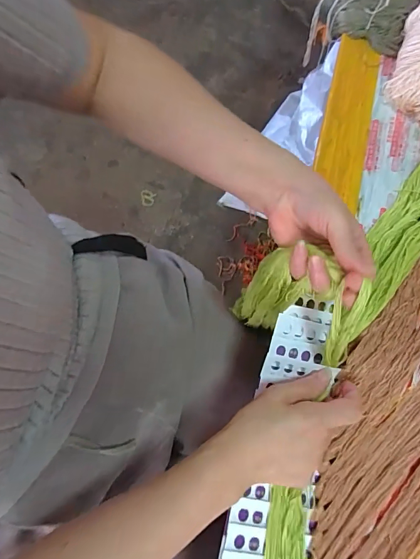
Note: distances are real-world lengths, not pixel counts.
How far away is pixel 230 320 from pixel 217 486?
0.776 feet

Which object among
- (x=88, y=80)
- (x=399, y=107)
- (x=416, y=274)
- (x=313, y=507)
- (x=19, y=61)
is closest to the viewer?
(x=19, y=61)

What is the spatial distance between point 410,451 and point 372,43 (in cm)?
52.6

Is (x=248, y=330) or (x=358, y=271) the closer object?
(x=358, y=271)

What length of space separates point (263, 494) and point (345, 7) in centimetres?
63.1

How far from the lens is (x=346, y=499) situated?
34.8 cm

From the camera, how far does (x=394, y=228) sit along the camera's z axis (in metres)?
0.41

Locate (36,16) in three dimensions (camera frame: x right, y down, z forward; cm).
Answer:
(-11.0, -17.6, 25.9)

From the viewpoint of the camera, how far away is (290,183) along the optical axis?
1.044 feet

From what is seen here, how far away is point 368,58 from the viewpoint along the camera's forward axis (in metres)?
0.48

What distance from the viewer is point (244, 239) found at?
1070mm

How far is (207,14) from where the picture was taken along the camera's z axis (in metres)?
1.31

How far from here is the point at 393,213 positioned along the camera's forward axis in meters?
0.42

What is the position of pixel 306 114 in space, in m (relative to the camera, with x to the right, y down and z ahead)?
(0.215, -0.362, 0.757)

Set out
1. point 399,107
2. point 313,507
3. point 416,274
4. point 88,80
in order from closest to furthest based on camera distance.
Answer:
point 88,80
point 313,507
point 416,274
point 399,107

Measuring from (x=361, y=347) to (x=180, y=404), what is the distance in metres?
0.21

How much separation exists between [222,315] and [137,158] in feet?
2.60

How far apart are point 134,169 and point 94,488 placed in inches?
35.96

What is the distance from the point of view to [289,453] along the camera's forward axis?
321 millimetres

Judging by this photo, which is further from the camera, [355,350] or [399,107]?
[399,107]

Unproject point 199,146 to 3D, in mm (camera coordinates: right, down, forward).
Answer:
(-6, -127, 347)

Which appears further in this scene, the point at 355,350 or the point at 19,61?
the point at 355,350

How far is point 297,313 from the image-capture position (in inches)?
15.19
